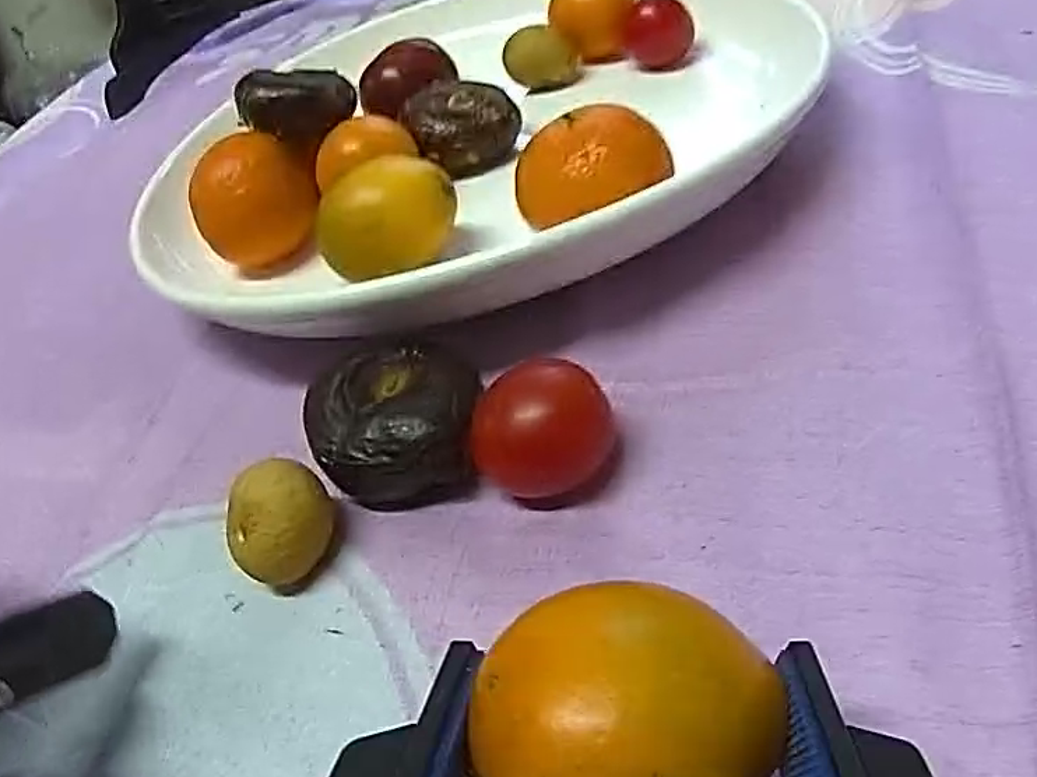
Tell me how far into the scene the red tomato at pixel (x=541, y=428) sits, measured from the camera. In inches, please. About 6.9 in.
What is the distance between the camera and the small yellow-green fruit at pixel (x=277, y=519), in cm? 17.4 cm or so.
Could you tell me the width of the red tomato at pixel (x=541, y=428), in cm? Approximately 3.2 cm.
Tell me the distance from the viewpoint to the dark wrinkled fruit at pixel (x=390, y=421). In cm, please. 18.6 cm from the camera.
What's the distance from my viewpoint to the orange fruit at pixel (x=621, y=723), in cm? Somewhere near 9.5 cm.
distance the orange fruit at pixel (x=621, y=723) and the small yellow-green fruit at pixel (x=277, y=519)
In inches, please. Around 4.3 in.
